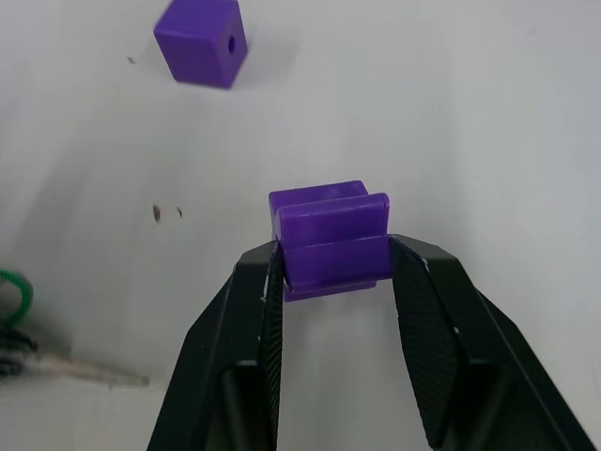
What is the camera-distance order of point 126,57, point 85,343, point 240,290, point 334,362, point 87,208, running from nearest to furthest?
point 240,290 → point 334,362 → point 85,343 → point 87,208 → point 126,57

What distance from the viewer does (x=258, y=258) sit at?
0.274 feet

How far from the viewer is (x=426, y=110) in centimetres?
16.3

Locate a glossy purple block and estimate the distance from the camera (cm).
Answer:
(331, 240), 9.5 cm

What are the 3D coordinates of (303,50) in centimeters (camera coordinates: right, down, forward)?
(0.2, -8.8, 18.7)

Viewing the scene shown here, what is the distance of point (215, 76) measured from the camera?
0.171 m

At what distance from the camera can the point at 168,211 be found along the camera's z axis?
0.495ft

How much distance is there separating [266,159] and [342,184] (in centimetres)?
5.5

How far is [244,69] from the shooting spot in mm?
185

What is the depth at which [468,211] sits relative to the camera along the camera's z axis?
140 mm

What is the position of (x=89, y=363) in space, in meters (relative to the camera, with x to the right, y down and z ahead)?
(-0.072, 0.048, 0.125)

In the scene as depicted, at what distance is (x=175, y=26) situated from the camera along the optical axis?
0.156 metres

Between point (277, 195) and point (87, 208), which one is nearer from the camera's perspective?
point (277, 195)

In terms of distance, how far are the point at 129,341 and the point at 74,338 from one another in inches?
0.82

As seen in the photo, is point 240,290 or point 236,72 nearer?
point 240,290

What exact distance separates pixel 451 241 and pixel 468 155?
41 mm

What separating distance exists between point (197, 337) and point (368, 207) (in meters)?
0.056

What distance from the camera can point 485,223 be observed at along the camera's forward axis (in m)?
0.138
